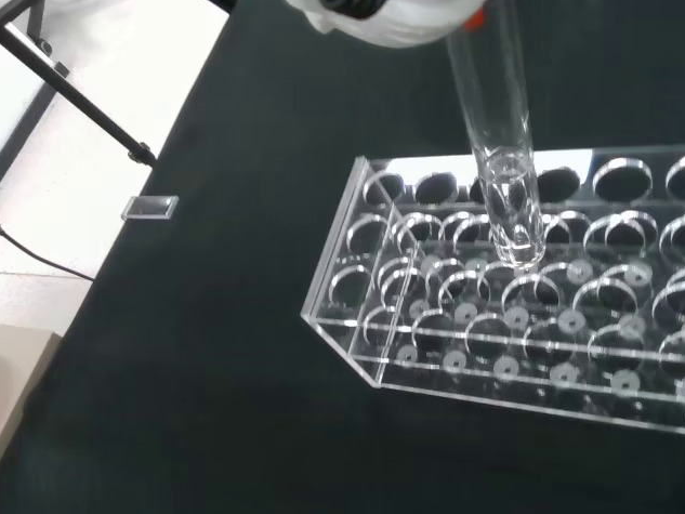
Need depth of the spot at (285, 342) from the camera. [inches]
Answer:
13.9 in.
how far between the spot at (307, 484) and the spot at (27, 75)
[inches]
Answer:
88.3 in.
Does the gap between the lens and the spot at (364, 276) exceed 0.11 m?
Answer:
Yes.
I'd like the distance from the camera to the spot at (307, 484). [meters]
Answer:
0.304 m.
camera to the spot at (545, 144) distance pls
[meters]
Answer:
0.346 m.
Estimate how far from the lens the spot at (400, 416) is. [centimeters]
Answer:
30.1 cm.
